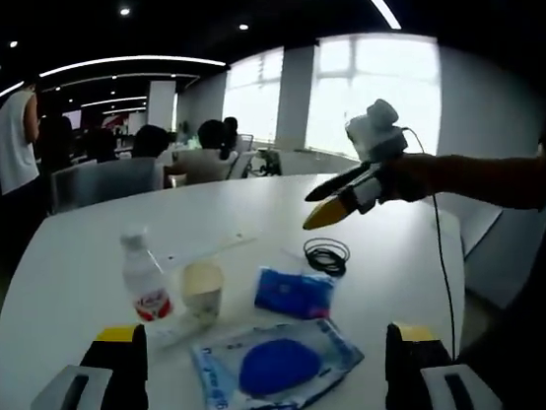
what depth is the point at column 170, row 106 at
Roughly is fine.
4.5 metres
Does the point at column 239, row 375 sit beyond the 0.09 metres mark from the camera? Write 1 for yes and 0 for no.
1
What's the distance between the point at column 238, row 113 and the point at column 379, row 106? Roughly is fine.
4.1 metres
